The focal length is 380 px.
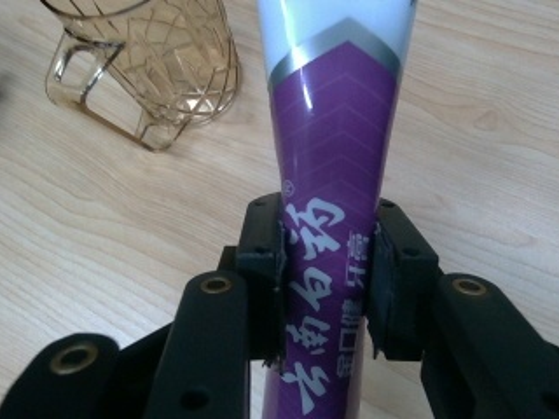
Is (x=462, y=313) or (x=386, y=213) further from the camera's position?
(x=386, y=213)

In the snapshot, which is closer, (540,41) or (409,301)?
(409,301)

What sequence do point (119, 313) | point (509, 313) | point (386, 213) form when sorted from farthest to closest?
point (119, 313), point (386, 213), point (509, 313)

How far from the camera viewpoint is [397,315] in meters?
0.08

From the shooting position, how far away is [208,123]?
247 mm

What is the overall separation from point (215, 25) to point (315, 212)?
0.15 meters

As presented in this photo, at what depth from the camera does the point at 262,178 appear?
231mm

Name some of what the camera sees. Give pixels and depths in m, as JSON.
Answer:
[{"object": "tube", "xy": [332, 164], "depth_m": 0.078}]

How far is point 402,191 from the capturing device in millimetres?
218

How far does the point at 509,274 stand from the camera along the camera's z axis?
0.20 metres

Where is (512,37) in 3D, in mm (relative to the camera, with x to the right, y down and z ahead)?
(147, -109, 237)

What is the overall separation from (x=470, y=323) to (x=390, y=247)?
2.3 cm

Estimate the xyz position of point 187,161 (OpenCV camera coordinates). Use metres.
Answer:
(-0.058, -0.031, 0.242)

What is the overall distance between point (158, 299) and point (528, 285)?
0.659 feet

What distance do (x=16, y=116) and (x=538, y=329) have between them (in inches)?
13.89

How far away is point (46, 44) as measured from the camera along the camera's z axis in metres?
0.29

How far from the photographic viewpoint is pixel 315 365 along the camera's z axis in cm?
8.6

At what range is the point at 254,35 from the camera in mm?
264
